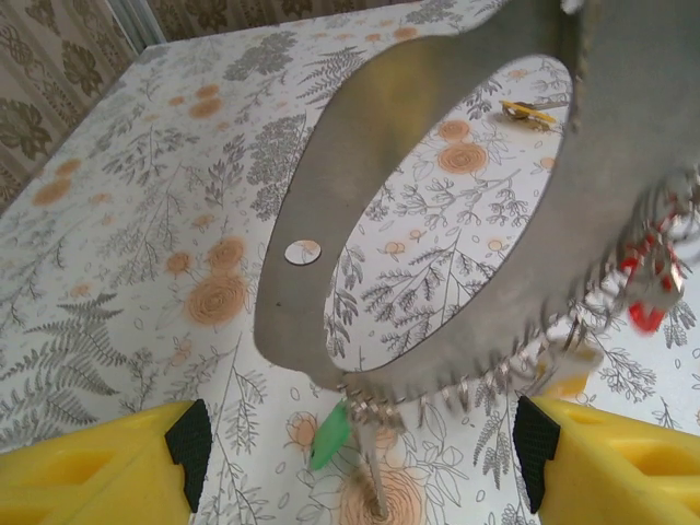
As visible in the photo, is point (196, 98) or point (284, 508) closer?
point (284, 508)

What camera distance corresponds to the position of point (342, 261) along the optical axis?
0.982 ft

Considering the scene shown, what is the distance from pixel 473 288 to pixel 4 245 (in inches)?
16.32

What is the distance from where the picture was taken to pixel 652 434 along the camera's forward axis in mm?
72

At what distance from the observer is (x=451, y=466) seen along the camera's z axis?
20.4 cm

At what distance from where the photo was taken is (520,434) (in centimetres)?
9.2

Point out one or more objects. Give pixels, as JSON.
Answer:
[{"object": "thin grey metal keyring", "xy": [301, 296]}]

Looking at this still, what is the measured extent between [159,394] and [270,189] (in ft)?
0.610

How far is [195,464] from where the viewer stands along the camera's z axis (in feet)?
0.288

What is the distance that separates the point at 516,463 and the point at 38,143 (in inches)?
23.75

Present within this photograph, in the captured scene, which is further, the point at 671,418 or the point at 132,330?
the point at 132,330

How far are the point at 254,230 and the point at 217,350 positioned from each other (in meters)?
0.105

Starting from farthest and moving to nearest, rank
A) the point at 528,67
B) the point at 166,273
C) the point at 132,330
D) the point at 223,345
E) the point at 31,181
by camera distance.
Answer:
the point at 31,181
the point at 528,67
the point at 166,273
the point at 132,330
the point at 223,345

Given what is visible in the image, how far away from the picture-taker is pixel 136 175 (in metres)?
0.423

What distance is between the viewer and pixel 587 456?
66 millimetres

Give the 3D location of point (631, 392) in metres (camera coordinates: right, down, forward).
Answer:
(0.138, 0.064, 0.210)

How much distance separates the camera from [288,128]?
425mm

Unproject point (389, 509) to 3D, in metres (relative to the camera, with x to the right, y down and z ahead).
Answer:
(0.017, 0.115, 0.198)
